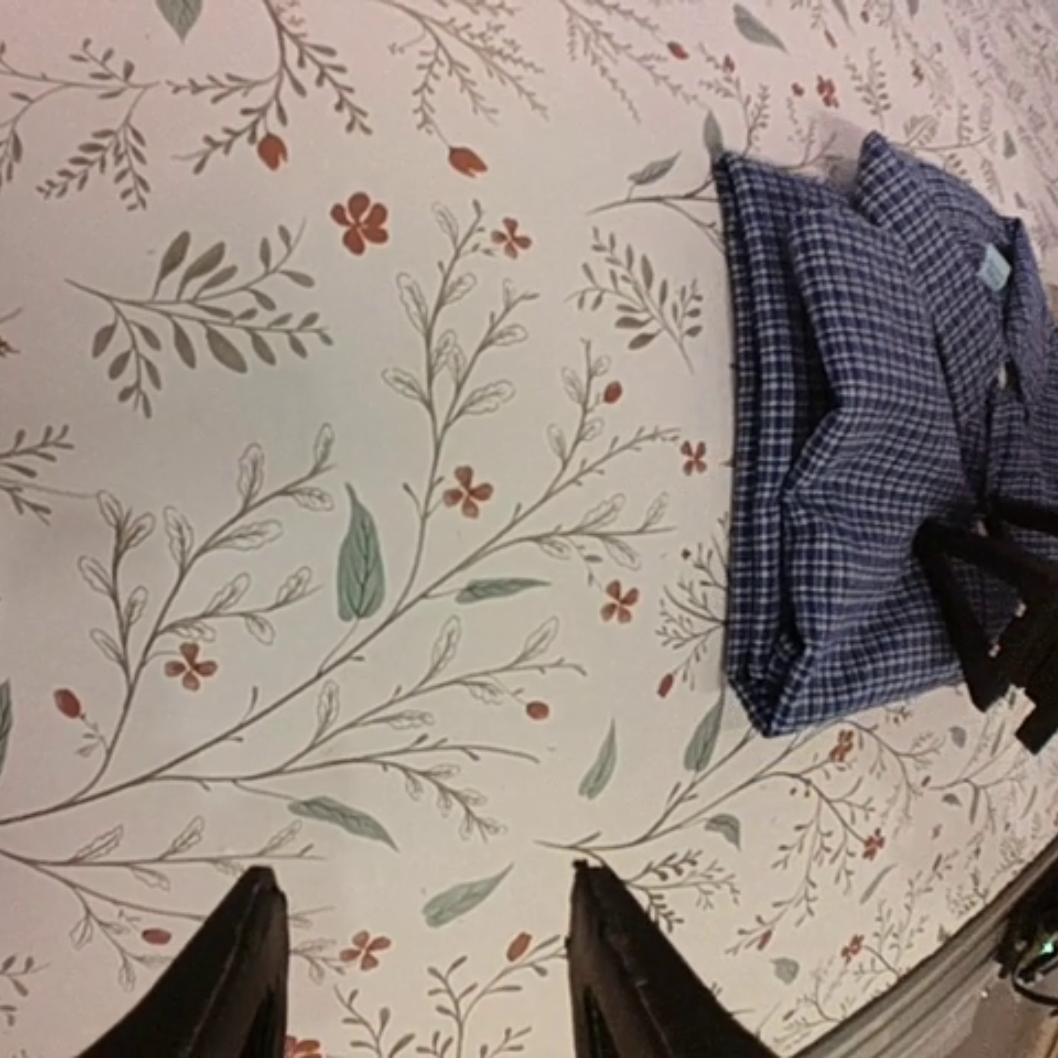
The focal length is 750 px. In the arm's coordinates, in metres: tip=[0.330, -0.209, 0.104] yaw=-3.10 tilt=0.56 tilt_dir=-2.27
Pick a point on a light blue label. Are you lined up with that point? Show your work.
Light blue label: at (995, 270)
Where the gripper would land: (276, 703)
Offset right in the picture ≈ 0.323 m
Offset up in the picture ≈ 0.163 m
Picture right, in the arm's axes = (cos(yaw), sin(yaw)) = (cos(-3.10), sin(-3.10)) = (-0.999, -0.042)
Picture up, in the arm's axes = (-sin(yaw), cos(yaw)) = (0.042, -0.999)
Move = offset right × picture right + offset up × picture up = 0.323 × (-0.999, -0.042) + 0.163 × (0.042, -0.999) = (-0.316, -0.176) m
Goal = tip + move = (0.330, -0.209) + (-0.316, -0.176) = (0.014, -0.385) m
Distance to move = √((-0.316)² + (-0.176)²) = 0.362 m
Lined up (within 0.02 m)? 0.362 ≥ 0.02, so no
